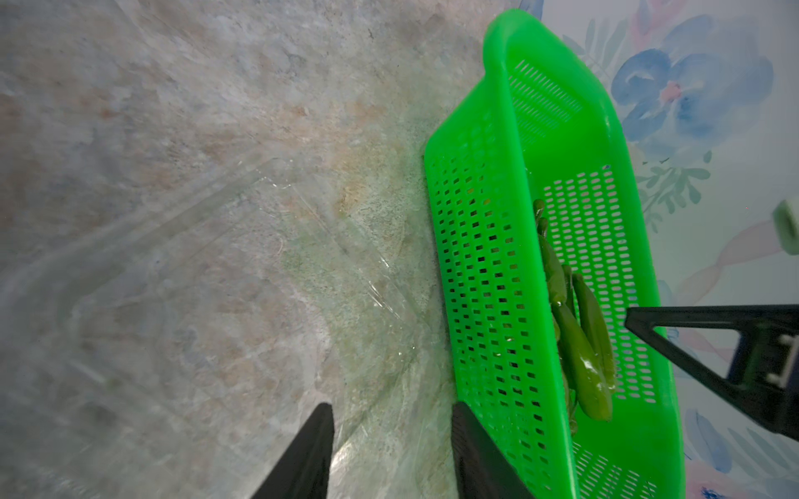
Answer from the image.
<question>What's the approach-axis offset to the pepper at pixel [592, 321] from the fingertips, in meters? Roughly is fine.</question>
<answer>0.13</answer>
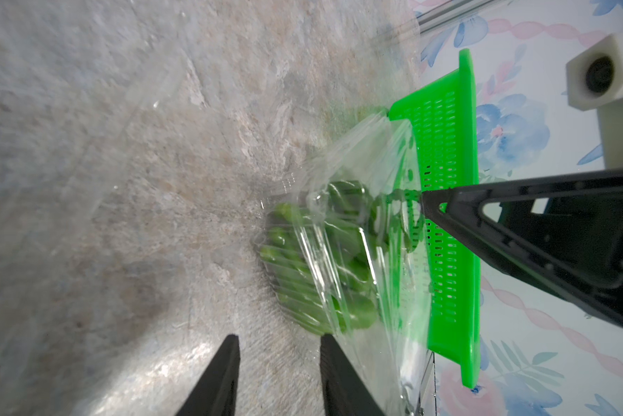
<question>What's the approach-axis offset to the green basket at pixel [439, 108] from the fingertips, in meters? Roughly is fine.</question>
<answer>0.24</answer>
